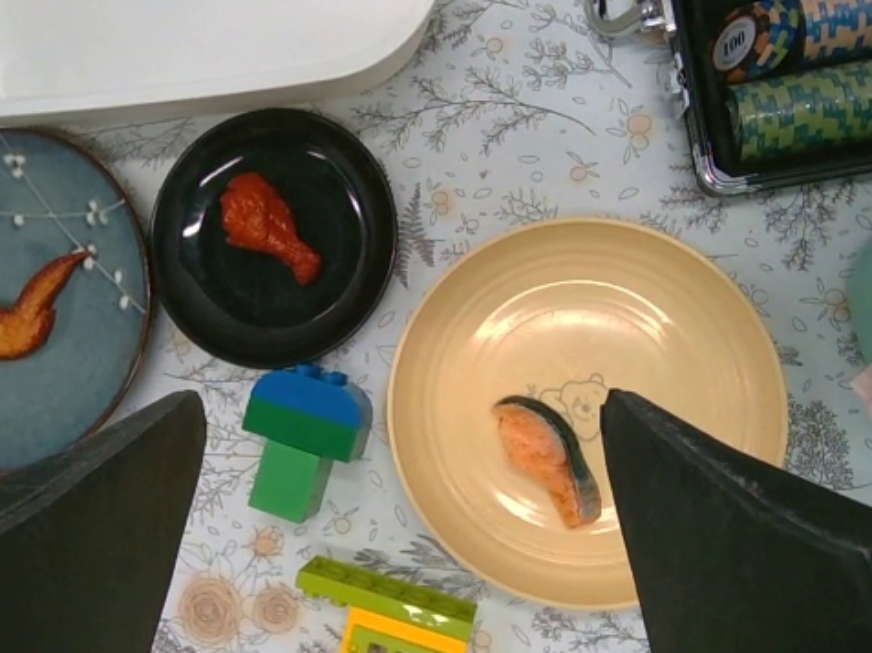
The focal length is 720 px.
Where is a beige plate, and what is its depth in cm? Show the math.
Pixel: (563, 311)
Edges: (437, 537), (716, 268)
Size in the image = sqrt((716 - 437)^2 + (537 - 268)^2) = 388 px
Physical size: about 19.7 cm
Distance = focal length * physical size / size in the image = 720 * 19.7 / 388 = 36.6 cm
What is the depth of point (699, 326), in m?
0.37
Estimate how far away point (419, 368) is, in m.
0.39
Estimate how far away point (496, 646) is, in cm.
39.2
